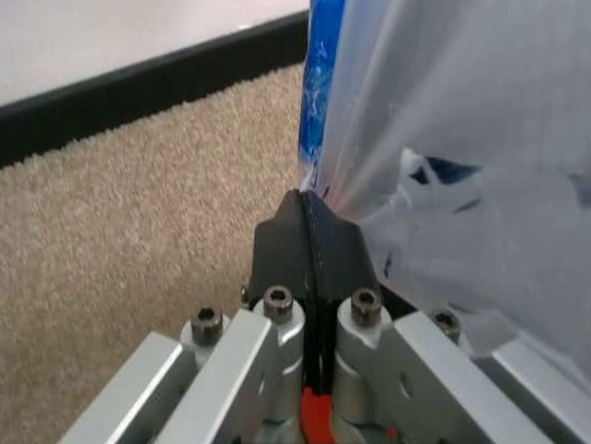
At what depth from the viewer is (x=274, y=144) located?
1.254 feet

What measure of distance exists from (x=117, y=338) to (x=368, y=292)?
0.824ft

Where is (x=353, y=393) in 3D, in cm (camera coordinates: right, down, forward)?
(1.5, 3.4, 9.5)

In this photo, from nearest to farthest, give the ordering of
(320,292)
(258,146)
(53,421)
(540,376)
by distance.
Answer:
(540,376) → (320,292) → (53,421) → (258,146)

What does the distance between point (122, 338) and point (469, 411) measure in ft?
0.915

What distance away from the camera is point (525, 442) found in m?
0.059

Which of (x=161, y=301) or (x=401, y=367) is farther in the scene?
(x=161, y=301)

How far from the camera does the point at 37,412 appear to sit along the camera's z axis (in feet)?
0.820

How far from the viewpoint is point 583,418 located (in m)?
0.065

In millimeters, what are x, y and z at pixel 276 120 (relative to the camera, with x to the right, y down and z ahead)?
(-22, -85, 396)

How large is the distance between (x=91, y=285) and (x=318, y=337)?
26.6 centimetres

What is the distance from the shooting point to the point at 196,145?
36.8 cm

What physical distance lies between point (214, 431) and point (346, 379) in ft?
0.147

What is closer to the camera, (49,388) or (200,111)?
(49,388)

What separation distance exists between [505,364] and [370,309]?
29 millimetres

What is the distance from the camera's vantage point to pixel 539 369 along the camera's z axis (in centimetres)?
7.3

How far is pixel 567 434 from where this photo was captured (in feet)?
0.210

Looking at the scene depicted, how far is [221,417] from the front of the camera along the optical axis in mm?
62

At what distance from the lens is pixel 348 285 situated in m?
0.103

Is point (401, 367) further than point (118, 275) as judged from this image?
No

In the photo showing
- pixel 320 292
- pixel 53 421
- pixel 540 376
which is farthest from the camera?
pixel 53 421

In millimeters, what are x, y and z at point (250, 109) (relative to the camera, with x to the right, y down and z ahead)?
(-52, -95, 398)

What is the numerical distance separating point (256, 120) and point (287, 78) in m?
0.063
